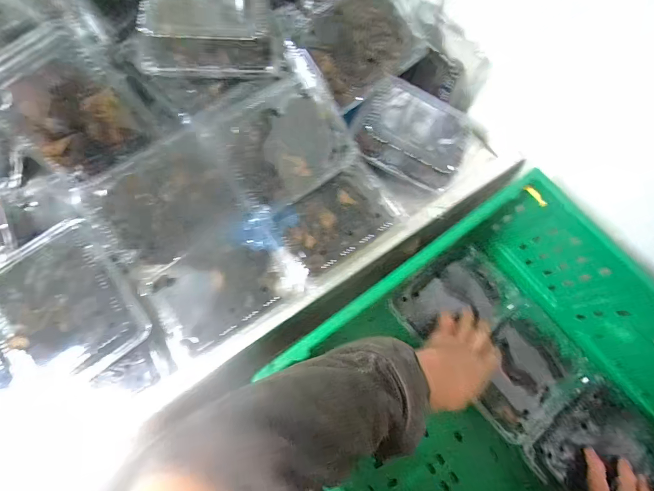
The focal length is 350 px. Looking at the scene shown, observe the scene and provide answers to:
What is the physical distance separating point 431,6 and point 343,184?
286 millimetres

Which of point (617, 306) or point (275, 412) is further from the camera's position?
point (617, 306)

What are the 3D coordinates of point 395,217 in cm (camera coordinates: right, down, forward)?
(9.6, -3.9, 48.7)

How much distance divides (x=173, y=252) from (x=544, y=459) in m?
0.544

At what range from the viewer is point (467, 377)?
0.370 metres

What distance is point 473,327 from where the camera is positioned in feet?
1.473

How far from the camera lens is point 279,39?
464 mm

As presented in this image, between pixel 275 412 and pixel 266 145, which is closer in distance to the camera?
pixel 275 412

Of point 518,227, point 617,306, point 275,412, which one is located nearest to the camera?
point 275,412

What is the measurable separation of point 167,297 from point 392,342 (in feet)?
0.890

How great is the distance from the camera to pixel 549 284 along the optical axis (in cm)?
50.5

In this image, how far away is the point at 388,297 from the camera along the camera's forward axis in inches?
20.56

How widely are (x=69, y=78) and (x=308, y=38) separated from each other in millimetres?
286

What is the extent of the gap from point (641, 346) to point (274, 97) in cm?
55.4

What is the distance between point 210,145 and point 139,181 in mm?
96

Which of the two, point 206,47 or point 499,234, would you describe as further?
point 499,234

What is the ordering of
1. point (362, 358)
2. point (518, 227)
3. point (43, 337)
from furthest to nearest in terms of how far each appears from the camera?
1. point (518, 227)
2. point (43, 337)
3. point (362, 358)

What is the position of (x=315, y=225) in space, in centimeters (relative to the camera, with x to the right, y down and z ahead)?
(-1.6, -2.7, 46.7)

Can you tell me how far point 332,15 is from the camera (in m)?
0.457

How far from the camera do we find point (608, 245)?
37.8 centimetres

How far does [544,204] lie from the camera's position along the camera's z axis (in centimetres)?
42.1

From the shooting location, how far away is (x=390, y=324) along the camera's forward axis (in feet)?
1.711

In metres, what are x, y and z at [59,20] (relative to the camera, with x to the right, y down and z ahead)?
(-0.301, -0.253, 0.394)
